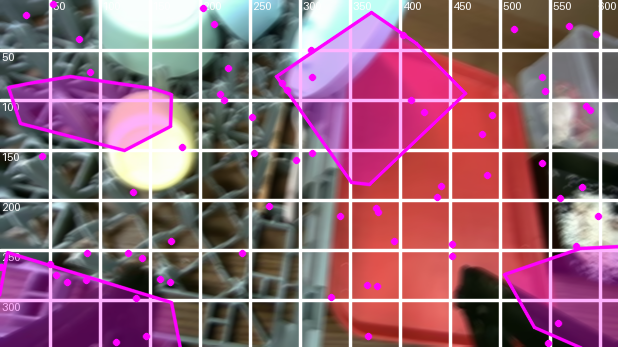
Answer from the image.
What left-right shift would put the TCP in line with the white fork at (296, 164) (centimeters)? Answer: left by 1.4 centimeters
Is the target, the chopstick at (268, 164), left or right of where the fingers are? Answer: left
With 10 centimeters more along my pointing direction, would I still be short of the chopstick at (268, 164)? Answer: yep
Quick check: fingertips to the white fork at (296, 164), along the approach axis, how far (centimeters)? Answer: 23.7 centimeters
